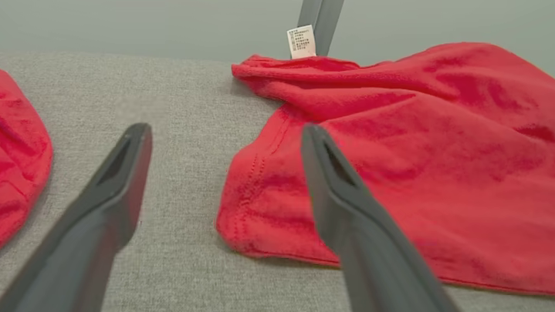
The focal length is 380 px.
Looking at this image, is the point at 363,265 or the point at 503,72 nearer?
the point at 363,265

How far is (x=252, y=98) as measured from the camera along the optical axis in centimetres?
33.9

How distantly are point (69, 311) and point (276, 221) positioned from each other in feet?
0.515

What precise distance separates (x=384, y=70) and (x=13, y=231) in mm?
290

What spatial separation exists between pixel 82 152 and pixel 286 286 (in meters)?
0.157

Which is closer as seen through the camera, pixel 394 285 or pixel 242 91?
pixel 394 285

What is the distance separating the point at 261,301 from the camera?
0.195m

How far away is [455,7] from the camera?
739 mm

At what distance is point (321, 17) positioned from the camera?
700 millimetres

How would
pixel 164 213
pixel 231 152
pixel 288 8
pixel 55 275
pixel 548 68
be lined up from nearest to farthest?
pixel 55 275, pixel 164 213, pixel 231 152, pixel 288 8, pixel 548 68

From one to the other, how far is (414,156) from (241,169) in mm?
131

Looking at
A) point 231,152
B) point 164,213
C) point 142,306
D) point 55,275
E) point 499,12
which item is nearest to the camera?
point 55,275

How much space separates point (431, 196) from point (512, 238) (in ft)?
0.160

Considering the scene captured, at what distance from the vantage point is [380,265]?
0.073 meters

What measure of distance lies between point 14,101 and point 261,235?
0.617ft

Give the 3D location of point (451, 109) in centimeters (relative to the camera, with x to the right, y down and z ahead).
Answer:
(12.6, -3.5, 29.6)

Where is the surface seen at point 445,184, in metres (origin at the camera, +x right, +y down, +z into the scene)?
(0.113, 0.018, 0.283)

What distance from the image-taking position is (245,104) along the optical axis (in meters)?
0.327

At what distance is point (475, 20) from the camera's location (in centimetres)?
76.5

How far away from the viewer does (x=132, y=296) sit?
180 mm

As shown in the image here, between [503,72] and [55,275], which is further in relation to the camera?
[503,72]

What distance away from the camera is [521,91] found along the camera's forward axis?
0.341 meters

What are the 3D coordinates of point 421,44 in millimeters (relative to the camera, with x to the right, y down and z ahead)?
(279, -222, 775)
